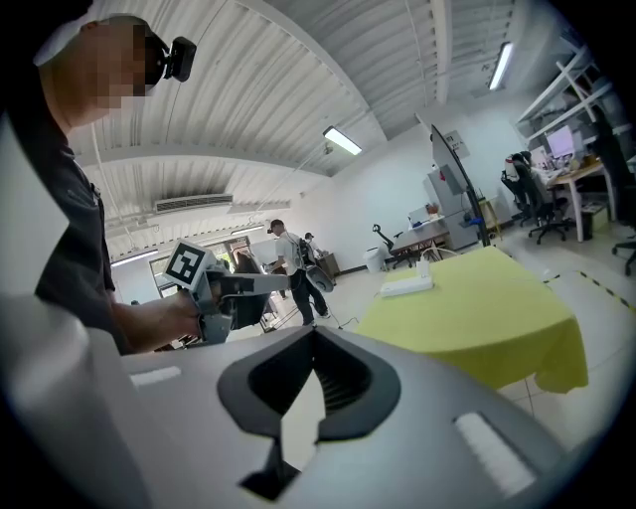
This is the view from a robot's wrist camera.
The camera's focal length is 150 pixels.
Can you tell how far the spot at <185, 214> is from the camera? Round it. 7ft
Can you tell how far the spot at <233, 222> is from the camera? Round it. 15ft
Can you tell how far the spot at <242, 217> is from the camera? Round it. 14ft
